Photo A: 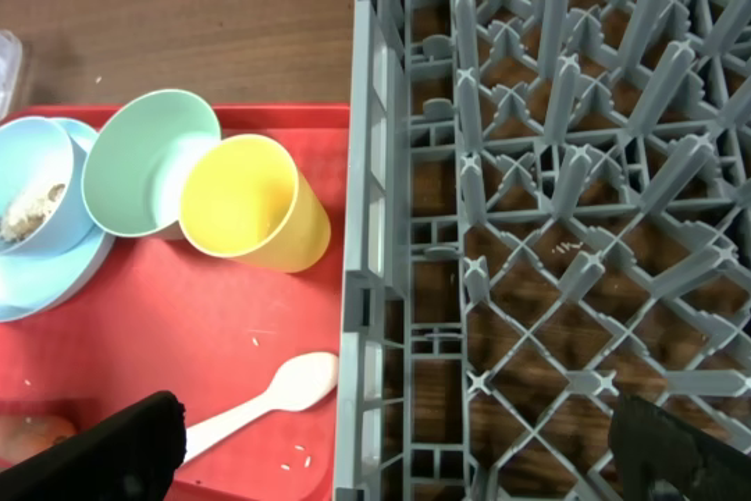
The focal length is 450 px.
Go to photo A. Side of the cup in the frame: left.
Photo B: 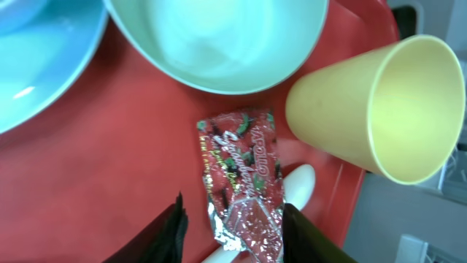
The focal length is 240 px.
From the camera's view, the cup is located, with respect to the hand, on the right.
